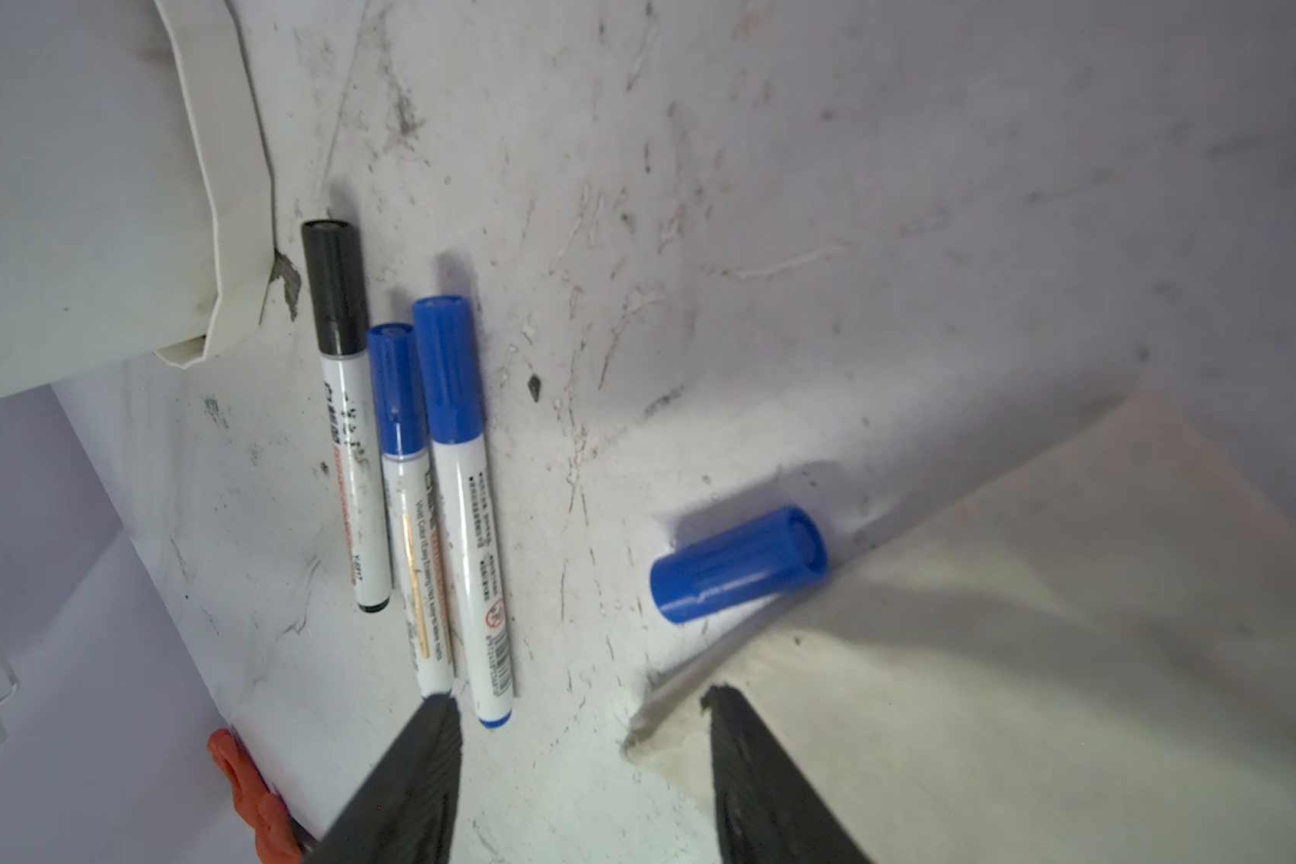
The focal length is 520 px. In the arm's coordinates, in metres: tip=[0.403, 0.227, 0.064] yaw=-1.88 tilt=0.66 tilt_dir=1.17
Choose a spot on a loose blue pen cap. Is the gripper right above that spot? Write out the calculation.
Loose blue pen cap: at (738, 566)
Going straight down, the gripper lands at: (653, 615)
Offset right in the image ≈ 0.016 m
Offset up in the image ≈ 0.019 m
Image right, in the arm's axes = (cos(yaw), sin(yaw)) = (cos(-1.88), sin(-1.88)) = (-0.304, -0.953)
Image up, in the arm's axes = (-sin(yaw), cos(yaw)) = (0.953, -0.304)
Move = offset right × image right + offset up × image up = 0.016 × (-0.304, -0.953) + 0.019 × (0.953, -0.304) = (0.013, -0.021) m
Target = tip + move = (0.403, 0.227) + (0.013, -0.021) = (0.416, 0.206) m
Distance to move = √(0.013² + (-0.021)²) = 0.025 m
Lined up (within 0.02 m)? 0.025 ≥ 0.02, so no
